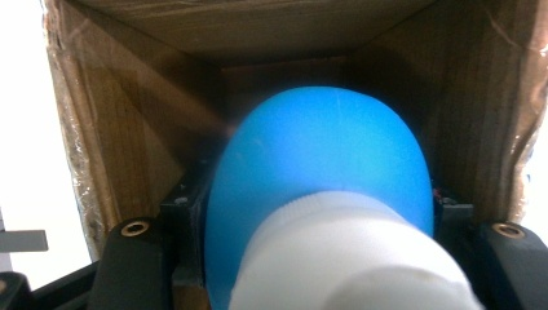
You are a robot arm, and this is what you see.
Operator: Camera-to-blue bottle @ column 322, row 149 range (cm)? Roughly is fine.
Robot: around 7 cm
Operator: please estimate depth for the spot at column 481, row 22
Measure in cm. Roughly is fine.
Robot: around 7 cm
Operator: How far does the spot at column 5, row 189 lie from the point of view of this shot (cm)? Roughly is fine.
Robot: around 25 cm
Operator: Compared with the spot at column 22, row 200, is the spot at column 101, row 208 farther from the camera? (Y/N)
Robot: N
